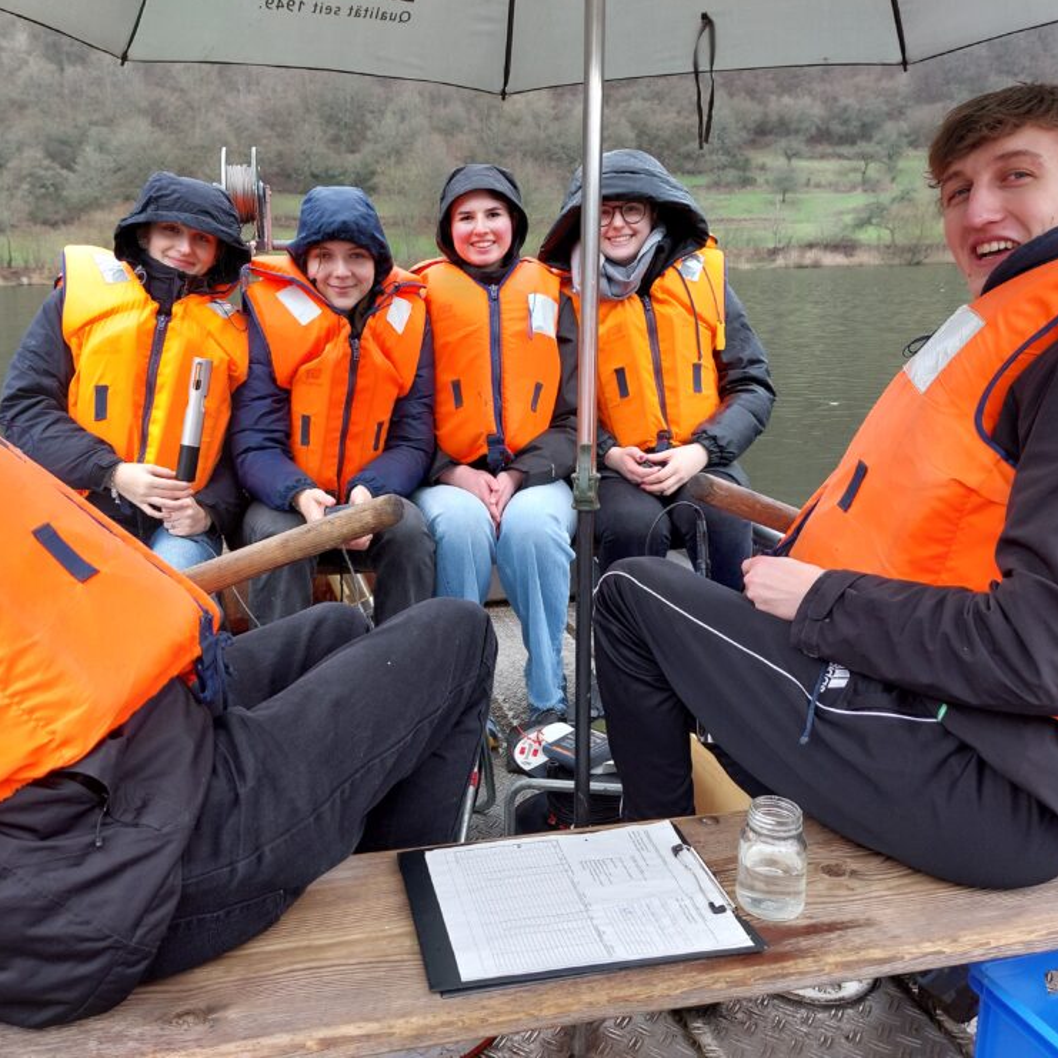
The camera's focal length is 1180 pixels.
Input: I'd like the distance from the camera to the clipboard seen at [586, 914]. Answer in a sentence.
Output: The distance from the camera to the clipboard seen at [586, 914] is 1.14 m.
Input: depth of the black trousers seen at [804, 734]
Answer in a sentence.
Output: As far as I can tell, the black trousers seen at [804, 734] are 1.23 m from the camera.
Input: What's the distance from my viewpoint to the glass jar seen at [773, 860]? Answer in a sentence.
Output: The distance between the lens and the glass jar seen at [773, 860] is 1.14 m.
Input: What's the distance to the point at [229, 747] from the camera position? Answer in a sentence.
Output: The distance between the lens and the point at [229, 747] is 1.12 m.
Input: the point at [416, 818] further than 3 m from cam
(Y/N)
Output: N.
